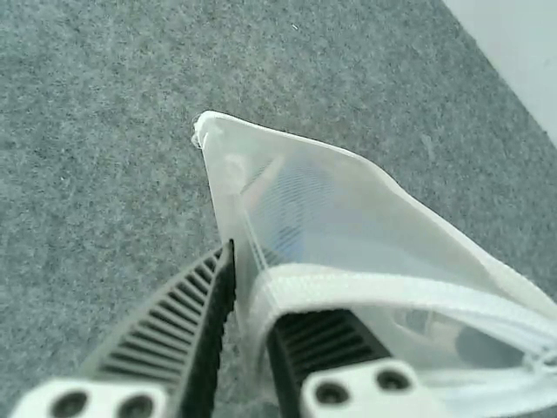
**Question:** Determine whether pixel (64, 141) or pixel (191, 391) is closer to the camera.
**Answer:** pixel (191, 391)

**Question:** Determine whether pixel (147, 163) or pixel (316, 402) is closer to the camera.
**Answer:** pixel (316, 402)

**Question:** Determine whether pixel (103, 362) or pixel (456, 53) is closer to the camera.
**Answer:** pixel (103, 362)

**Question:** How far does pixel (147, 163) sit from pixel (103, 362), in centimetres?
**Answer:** 20.0

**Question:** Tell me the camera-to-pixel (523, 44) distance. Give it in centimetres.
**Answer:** 39.8

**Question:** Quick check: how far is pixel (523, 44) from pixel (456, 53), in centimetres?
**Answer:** 7.0

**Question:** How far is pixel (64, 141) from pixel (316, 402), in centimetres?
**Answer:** 24.3

